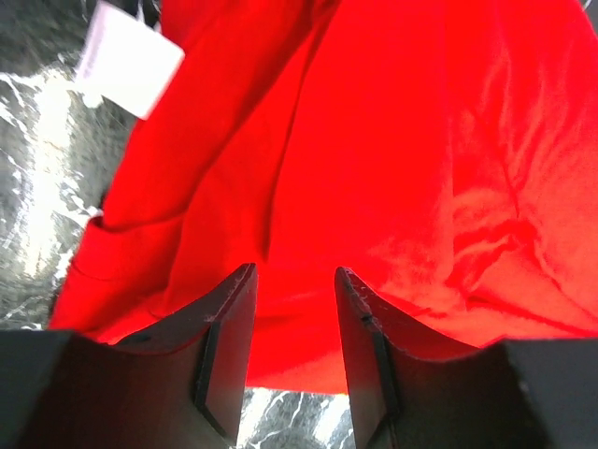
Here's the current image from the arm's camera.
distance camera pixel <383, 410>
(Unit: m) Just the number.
0.071
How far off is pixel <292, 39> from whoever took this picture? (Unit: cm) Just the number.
14.0
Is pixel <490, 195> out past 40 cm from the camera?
No
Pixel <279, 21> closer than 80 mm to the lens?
No
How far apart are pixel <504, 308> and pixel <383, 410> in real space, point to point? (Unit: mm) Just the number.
240
